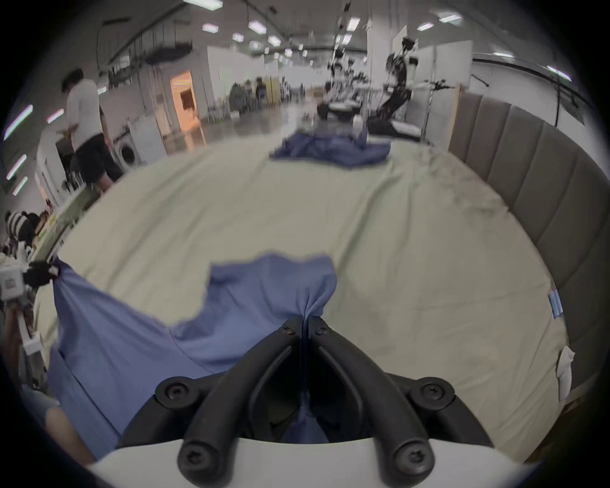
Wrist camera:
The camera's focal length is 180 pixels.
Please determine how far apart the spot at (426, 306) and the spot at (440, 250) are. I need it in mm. 112 mm.
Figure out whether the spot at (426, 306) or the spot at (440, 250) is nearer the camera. The spot at (426, 306).
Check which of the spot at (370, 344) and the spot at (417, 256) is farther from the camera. The spot at (417, 256).
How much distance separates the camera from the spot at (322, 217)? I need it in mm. 303 mm.
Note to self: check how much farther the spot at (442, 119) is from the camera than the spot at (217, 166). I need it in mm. 1191 mm.
